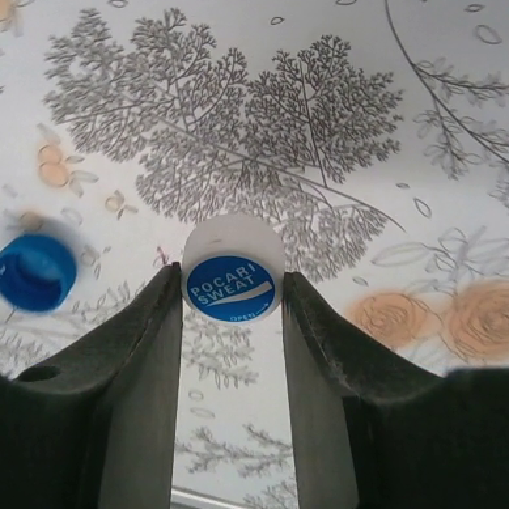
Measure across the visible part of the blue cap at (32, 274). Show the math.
Actual size ≈ 3.3 cm
Endpoints: (10, 304), (58, 241)
Apparent size = √((58 − 10)² + (304 − 241)²) = 79 px
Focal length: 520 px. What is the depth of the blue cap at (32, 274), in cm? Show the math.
Depth = focal length × actual size ÷ apparent size = 520 × 3.3 ÷ 79 = 21.7 cm
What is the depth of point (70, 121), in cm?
18.2
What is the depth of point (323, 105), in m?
0.170
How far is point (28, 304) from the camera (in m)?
0.207
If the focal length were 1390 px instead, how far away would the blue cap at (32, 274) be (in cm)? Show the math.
Depth = focal length × actual size ÷ apparent size = 1390 × 3.3 ÷ 79 = 58.1 cm
